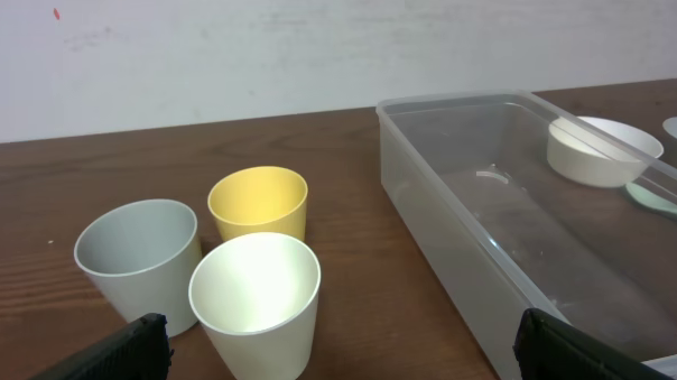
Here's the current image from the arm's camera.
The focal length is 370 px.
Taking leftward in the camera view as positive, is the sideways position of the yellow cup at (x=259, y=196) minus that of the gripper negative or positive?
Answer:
Positive
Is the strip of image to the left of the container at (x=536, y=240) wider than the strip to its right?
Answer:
Yes
